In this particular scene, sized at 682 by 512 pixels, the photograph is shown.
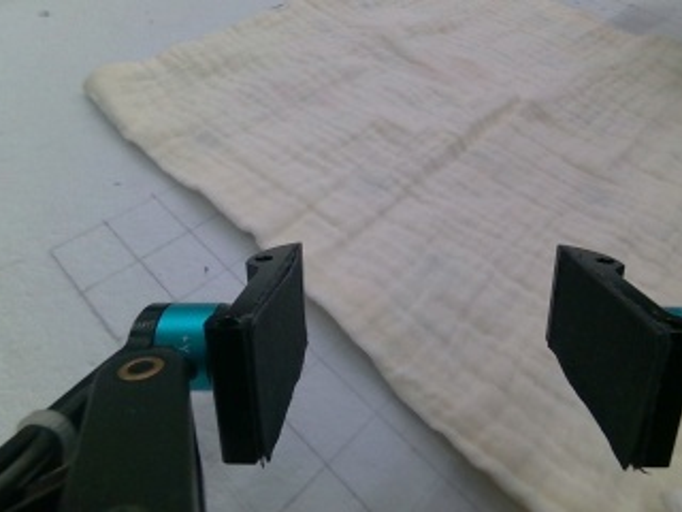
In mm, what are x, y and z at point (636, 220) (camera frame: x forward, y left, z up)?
(186, -126, 15)

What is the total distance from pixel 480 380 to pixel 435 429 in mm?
22

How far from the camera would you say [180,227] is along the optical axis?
0.178 metres

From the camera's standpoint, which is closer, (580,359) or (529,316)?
(580,359)

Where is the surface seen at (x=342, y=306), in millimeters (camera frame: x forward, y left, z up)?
(158, -1, -17)

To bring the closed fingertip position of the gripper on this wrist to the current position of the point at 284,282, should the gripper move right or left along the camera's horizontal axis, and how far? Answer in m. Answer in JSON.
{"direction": "left", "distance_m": 0.031}

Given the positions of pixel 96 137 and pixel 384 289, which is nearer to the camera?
pixel 384 289

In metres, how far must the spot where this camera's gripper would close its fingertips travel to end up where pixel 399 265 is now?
0.057

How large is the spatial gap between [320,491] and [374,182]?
12.1cm

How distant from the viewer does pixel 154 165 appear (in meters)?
0.199

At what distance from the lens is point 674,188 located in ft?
0.657

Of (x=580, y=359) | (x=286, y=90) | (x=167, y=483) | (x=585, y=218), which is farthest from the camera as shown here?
(x=286, y=90)

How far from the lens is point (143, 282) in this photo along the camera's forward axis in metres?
0.162

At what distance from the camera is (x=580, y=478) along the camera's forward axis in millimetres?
123

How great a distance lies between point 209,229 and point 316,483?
9.8cm

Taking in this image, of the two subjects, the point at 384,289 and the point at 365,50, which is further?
the point at 365,50

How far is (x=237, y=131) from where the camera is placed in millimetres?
216

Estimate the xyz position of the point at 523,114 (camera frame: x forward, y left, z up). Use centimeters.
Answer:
(23.3, -9.5, 7.4)

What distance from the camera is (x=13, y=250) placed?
170mm

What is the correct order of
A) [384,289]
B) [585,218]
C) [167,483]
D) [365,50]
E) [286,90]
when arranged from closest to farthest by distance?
[167,483] < [384,289] < [585,218] < [286,90] < [365,50]

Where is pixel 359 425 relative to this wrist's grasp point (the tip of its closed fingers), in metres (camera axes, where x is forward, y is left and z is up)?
(0.020, 0.015, -0.041)

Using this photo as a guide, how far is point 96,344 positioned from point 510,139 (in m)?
0.191

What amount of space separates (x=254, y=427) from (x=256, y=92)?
197 millimetres

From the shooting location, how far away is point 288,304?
90 mm

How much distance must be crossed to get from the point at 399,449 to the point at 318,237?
8.1cm

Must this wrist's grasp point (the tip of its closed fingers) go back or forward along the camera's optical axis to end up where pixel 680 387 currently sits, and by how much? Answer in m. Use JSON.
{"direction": "back", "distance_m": 0.048}

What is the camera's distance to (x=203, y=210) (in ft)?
0.604
